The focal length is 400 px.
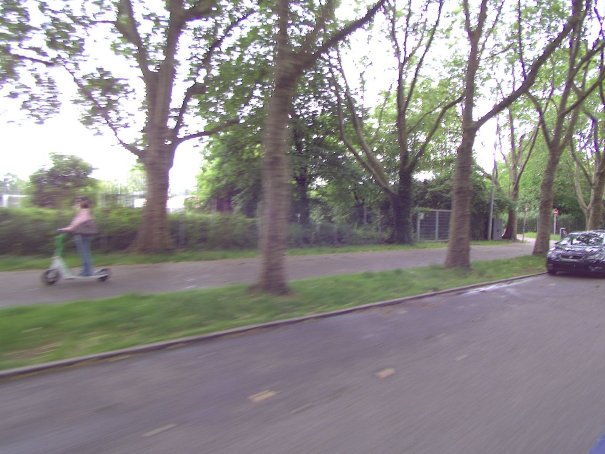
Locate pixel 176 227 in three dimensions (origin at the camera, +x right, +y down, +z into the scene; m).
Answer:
(-5.31, 0.00, 16.92)

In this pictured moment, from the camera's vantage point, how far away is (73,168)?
22.6 metres

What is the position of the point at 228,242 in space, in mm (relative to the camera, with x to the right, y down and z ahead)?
(-3067, 618, 16657)

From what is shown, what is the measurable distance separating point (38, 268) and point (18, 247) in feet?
11.4

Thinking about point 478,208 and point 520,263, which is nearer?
point 520,263

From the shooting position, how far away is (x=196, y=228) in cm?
1720

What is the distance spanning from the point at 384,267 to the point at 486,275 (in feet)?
10.0

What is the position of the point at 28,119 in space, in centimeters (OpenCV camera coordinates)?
(-1338, -504, 1961)

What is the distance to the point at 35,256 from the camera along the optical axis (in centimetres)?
1206

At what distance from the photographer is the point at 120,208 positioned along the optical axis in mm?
13721

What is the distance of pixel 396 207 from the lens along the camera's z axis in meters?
22.9

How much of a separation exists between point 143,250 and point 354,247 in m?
10.1

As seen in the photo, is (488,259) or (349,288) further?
(488,259)

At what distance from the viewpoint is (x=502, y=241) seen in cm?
2740

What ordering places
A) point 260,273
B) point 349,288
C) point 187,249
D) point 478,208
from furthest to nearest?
1. point 478,208
2. point 187,249
3. point 349,288
4. point 260,273

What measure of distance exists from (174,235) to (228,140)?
9228mm

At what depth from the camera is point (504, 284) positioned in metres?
10.7

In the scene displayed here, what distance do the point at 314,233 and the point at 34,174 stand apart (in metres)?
14.5

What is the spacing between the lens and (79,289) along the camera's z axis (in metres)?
7.97

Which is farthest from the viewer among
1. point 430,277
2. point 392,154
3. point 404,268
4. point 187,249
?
point 392,154

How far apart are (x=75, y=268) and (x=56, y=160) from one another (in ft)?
48.1

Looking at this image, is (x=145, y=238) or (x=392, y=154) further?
(x=392, y=154)

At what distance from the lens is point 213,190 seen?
90.1ft
